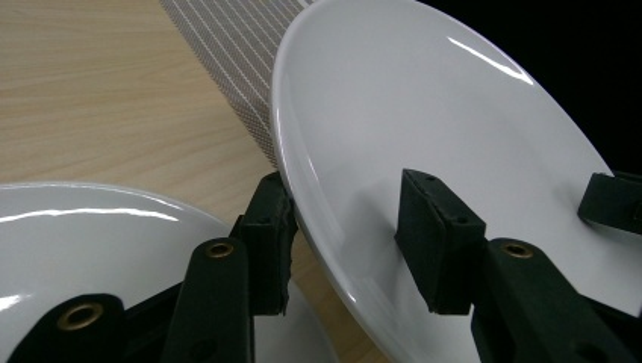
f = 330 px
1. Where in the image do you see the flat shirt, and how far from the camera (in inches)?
Not in frame.
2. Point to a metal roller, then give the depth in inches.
Not in the image.
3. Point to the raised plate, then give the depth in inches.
(423,114), 6.4 in
